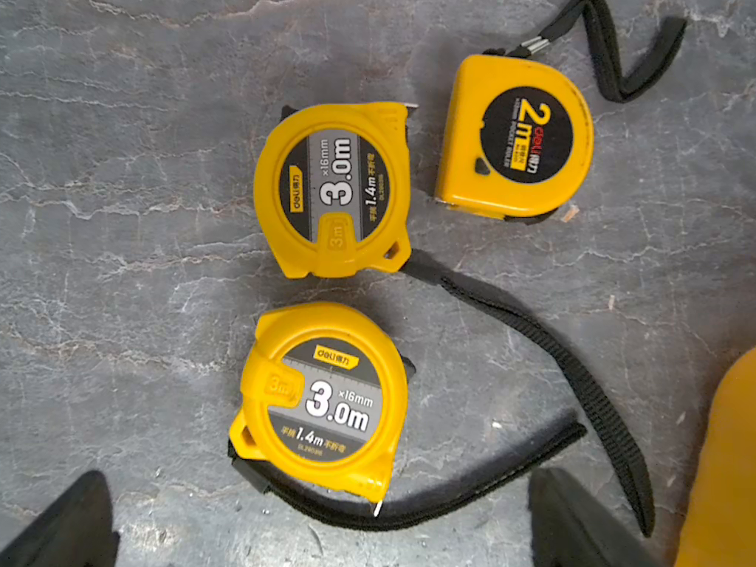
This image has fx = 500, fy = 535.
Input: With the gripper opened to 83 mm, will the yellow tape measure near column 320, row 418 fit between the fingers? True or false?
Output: True
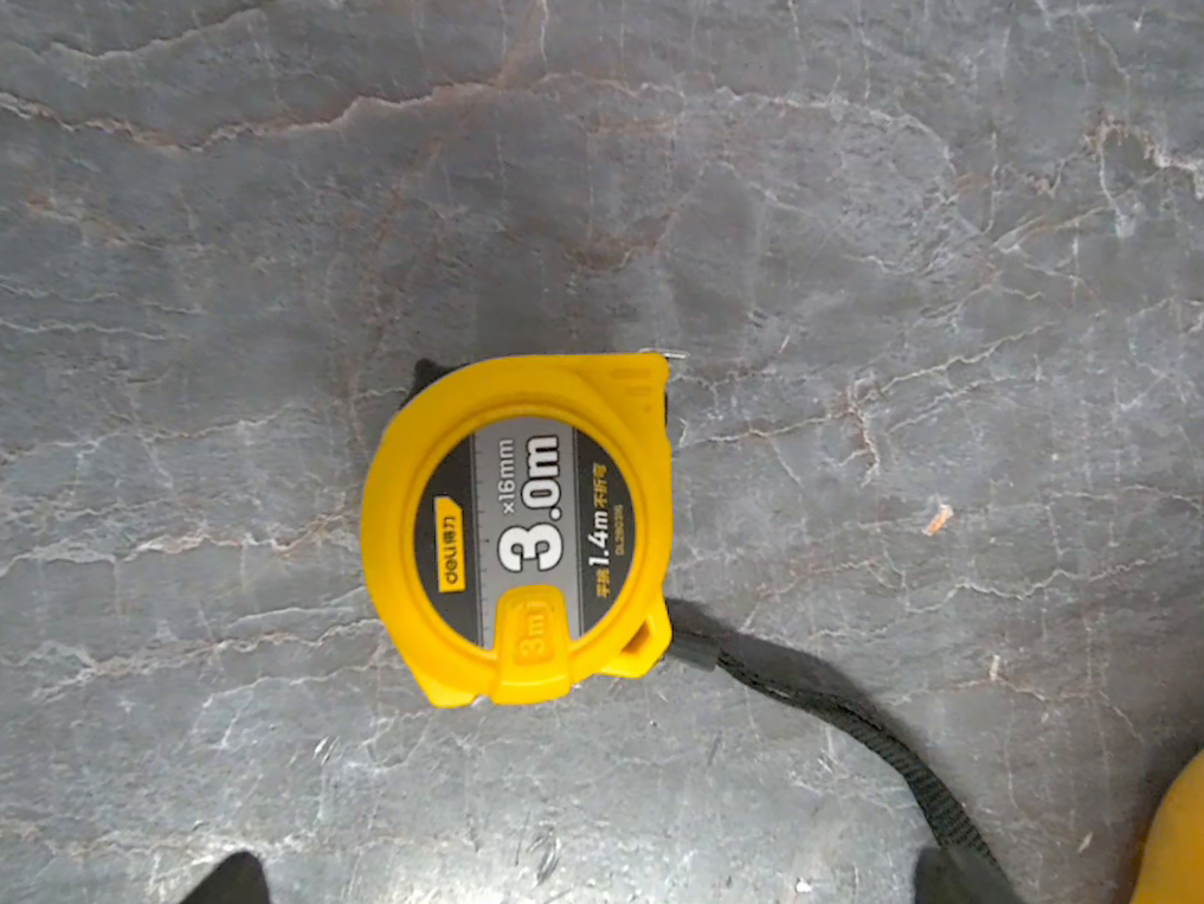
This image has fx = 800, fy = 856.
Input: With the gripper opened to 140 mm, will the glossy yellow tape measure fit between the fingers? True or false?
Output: True
